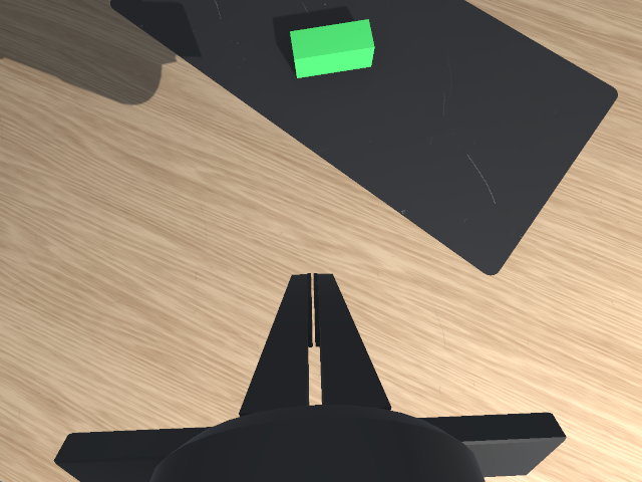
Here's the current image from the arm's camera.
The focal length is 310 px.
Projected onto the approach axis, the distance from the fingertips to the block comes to 24.0 centimeters.
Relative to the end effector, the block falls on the right.
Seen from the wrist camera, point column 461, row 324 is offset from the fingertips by 12.5 centimeters right.
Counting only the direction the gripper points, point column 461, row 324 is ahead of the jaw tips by 7.3 centimeters.
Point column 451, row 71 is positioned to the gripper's right.
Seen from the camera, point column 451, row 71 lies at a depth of 30.3 centimeters.
